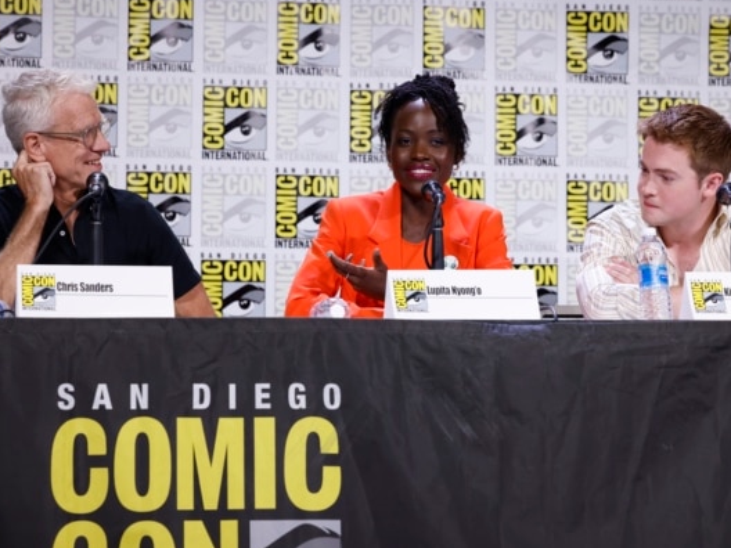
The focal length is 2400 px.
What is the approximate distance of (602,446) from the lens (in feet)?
14.7

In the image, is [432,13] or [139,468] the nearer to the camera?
[139,468]

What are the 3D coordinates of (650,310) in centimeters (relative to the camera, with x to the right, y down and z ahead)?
(62, 8, 522)

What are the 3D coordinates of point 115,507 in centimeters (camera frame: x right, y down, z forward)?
(-44, 41, 424)

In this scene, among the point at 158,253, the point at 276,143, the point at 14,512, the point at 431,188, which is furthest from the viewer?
the point at 276,143

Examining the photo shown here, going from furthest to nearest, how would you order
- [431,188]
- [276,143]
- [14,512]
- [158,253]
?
1. [276,143]
2. [158,253]
3. [431,188]
4. [14,512]

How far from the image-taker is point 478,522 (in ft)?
14.3

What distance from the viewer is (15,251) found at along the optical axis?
600cm

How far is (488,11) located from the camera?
907 cm

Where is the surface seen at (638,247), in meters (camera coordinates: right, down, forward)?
(0.71, -0.07, 6.23)

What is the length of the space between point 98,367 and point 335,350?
44 cm

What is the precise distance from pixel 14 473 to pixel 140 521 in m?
0.24

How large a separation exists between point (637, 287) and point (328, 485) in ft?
4.79

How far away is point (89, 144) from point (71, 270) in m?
1.84

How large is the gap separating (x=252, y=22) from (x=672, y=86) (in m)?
1.62

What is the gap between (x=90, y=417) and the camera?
428 centimetres

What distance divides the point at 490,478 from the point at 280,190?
4.50 metres

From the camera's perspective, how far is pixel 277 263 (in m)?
8.82

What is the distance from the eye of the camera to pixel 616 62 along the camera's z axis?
913 cm

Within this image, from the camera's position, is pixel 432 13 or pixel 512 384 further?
pixel 432 13

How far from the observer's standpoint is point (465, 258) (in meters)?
6.60

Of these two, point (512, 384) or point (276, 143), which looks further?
point (276, 143)

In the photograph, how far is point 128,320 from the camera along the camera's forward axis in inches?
173
